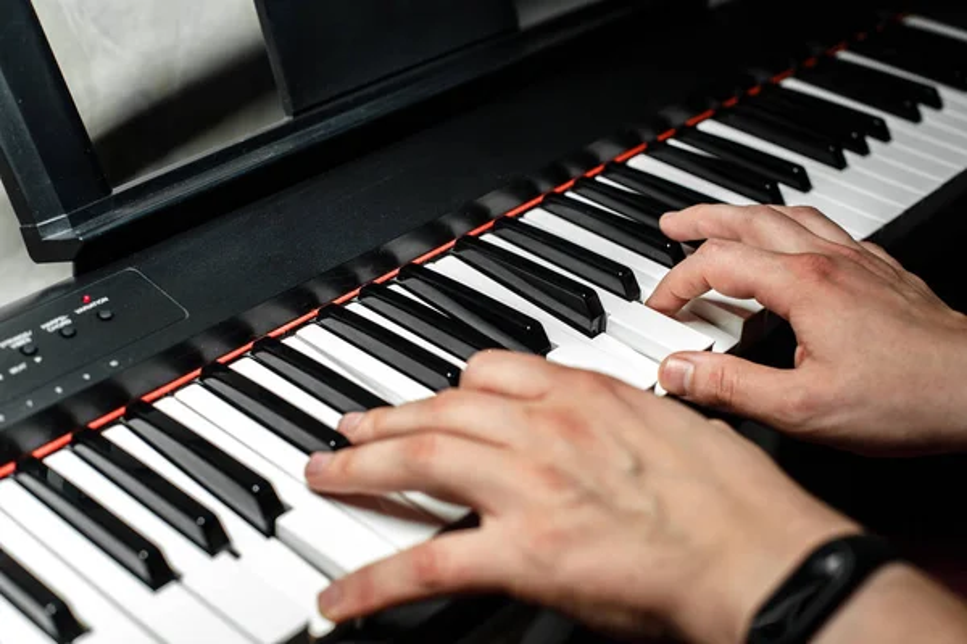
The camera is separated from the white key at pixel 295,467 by 0.770 m.
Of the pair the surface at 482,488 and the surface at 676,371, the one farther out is the surface at 676,371.
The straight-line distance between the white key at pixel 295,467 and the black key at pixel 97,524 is 0.091 m.
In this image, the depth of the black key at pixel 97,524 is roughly 0.739 m.
